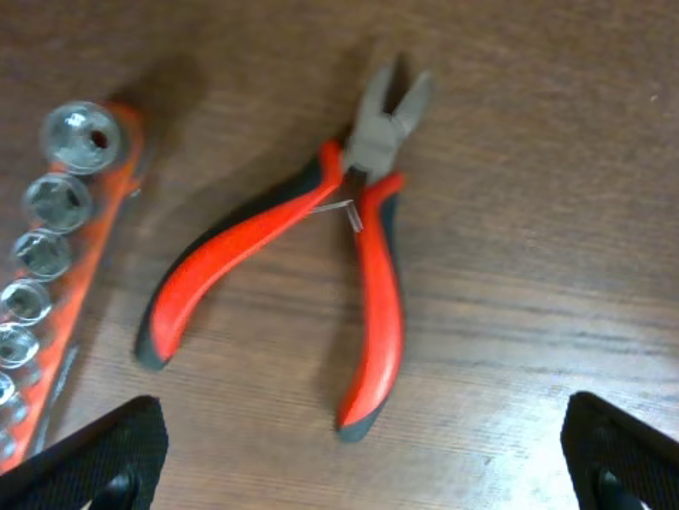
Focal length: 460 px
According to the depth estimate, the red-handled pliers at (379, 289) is 0.129 meters from the camera.
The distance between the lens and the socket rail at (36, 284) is 0.117 meters.
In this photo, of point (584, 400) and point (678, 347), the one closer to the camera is point (584, 400).
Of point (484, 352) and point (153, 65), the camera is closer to point (153, 65).
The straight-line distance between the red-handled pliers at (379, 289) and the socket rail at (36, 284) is 0.087 meters.
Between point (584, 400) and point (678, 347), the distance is 0.094 meters.
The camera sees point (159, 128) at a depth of 0.128 meters.
